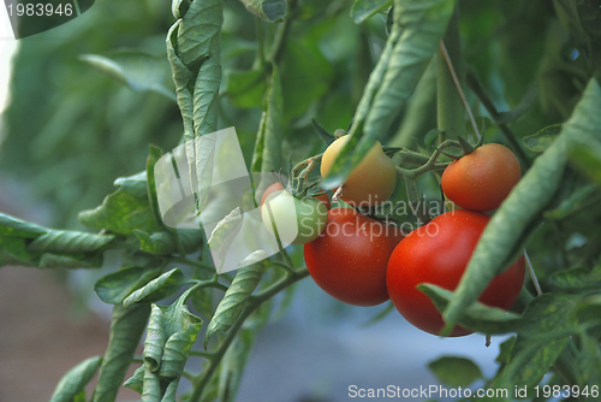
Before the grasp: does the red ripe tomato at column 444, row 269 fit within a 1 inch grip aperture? no
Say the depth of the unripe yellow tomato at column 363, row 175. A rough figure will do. 14 inches
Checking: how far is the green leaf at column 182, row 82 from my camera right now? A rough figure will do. 15 inches
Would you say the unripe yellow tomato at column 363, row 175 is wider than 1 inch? yes
